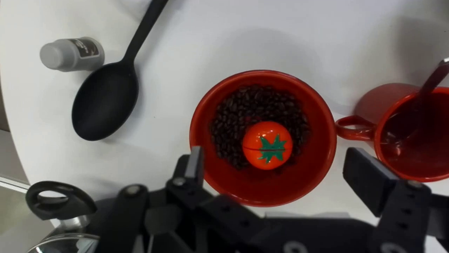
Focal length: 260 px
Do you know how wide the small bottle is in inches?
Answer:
Around 1.5 inches
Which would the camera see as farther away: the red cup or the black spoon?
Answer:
The black spoon
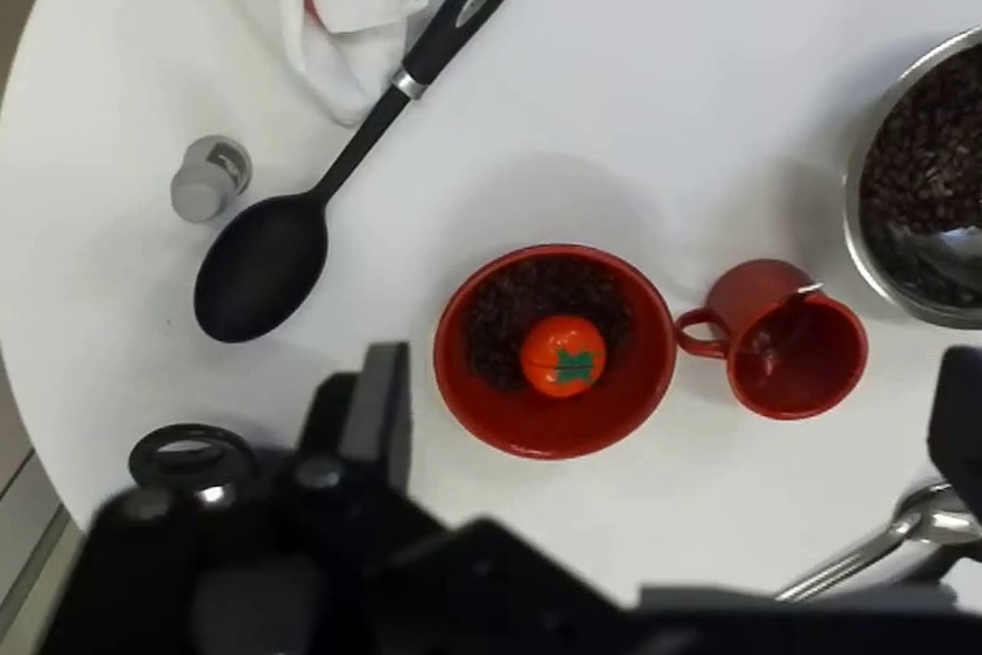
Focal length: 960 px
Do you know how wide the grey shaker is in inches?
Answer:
Around 1.7 inches
